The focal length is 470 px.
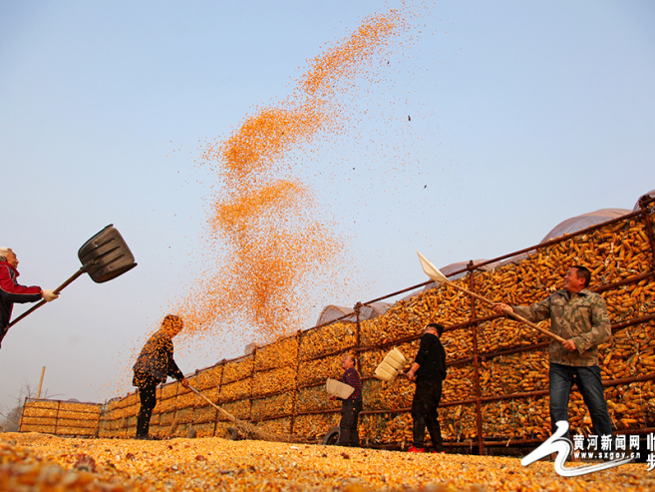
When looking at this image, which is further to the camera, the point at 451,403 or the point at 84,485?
the point at 451,403

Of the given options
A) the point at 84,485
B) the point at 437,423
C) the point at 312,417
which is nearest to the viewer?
the point at 84,485

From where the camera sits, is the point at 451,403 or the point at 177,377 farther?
the point at 177,377

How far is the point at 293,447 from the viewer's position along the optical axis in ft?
18.5

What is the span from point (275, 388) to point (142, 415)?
3.58 meters

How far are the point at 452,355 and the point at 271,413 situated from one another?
18.8 feet

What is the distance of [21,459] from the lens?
1897 millimetres

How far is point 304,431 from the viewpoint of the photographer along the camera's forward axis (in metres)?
9.63

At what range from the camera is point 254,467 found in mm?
3032

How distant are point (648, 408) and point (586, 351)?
38.0 inches

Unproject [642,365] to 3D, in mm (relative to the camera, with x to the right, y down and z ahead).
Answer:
(3271, 1243, 4811)

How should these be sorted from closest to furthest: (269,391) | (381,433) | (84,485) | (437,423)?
(84,485) < (437,423) < (381,433) < (269,391)

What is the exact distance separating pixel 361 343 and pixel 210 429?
707 cm

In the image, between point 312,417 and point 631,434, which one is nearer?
point 631,434

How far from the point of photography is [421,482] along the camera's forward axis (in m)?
2.72

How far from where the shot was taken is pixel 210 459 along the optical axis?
11.8 ft

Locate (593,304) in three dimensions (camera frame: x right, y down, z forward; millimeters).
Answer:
(2647, 586, 4611)

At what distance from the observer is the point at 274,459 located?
3.60 m

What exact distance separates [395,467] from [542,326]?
3.27m

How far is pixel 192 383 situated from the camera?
52.2ft

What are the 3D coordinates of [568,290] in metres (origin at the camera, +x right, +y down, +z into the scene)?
(2.55, 0.47, 4.90)

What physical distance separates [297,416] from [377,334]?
305 cm

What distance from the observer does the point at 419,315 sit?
25.1 feet
